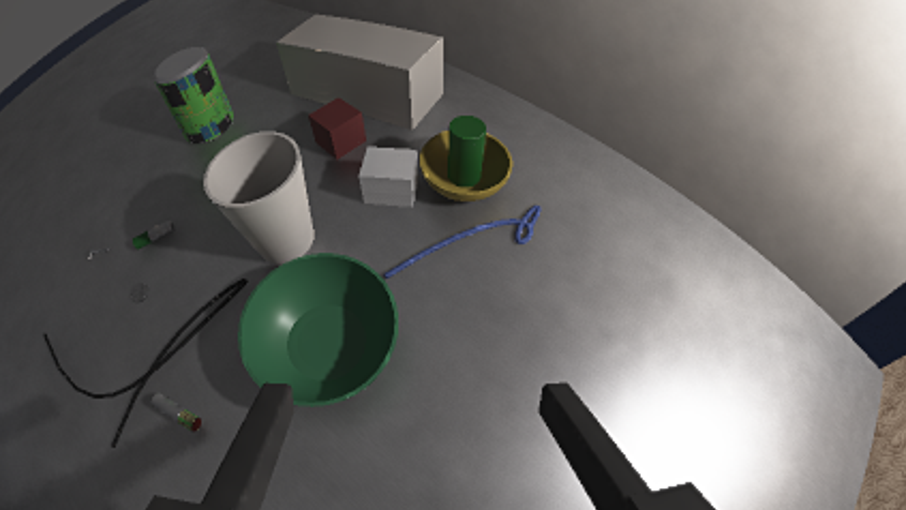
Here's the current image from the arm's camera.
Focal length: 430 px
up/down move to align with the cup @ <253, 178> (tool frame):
up: 8 centimeters
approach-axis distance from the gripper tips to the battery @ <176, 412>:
15 centimeters
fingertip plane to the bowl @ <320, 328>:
20 centimeters
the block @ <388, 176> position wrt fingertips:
left: 1 centimeter, up: 8 centimeters, forward: 26 centimeters
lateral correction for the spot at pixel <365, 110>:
left
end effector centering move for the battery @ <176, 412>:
left: 19 centimeters, down: 11 centimeters
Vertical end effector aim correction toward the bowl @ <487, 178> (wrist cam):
up
